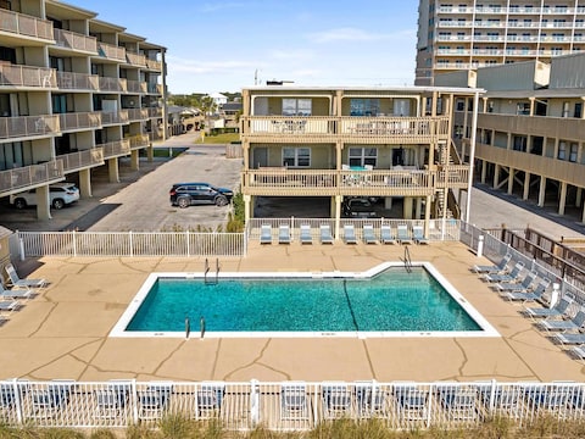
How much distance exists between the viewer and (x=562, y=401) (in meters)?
12.2

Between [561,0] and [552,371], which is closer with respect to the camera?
[552,371]

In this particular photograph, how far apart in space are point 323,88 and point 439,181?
7895mm

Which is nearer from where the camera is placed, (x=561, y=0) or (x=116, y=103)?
(x=116, y=103)

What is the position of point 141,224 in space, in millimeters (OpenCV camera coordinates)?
(-8712, 318, 30180)

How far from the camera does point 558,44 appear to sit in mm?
73220

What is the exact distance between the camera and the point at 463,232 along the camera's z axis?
2743cm

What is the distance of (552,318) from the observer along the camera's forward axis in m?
18.1

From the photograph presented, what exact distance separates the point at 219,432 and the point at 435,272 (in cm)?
1421

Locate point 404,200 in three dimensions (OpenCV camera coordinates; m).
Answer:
(6.72, -1.14, 32.15)

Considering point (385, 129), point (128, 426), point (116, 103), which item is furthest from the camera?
point (116, 103)

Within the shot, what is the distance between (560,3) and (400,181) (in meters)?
59.7

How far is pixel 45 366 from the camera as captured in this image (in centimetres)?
1442

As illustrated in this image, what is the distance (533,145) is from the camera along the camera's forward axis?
135 ft

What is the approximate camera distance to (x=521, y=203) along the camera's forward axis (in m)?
38.4

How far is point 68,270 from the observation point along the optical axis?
22.5 m

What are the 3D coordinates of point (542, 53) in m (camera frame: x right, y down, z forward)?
(34.33, -22.84, 73.71)

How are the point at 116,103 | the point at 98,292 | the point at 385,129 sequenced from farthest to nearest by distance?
the point at 116,103
the point at 385,129
the point at 98,292

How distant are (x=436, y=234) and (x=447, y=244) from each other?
90cm

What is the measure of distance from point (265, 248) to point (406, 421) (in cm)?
1533

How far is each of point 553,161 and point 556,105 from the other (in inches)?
198

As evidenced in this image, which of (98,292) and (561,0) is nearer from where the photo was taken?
(98,292)

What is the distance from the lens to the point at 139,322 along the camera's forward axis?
59.3ft
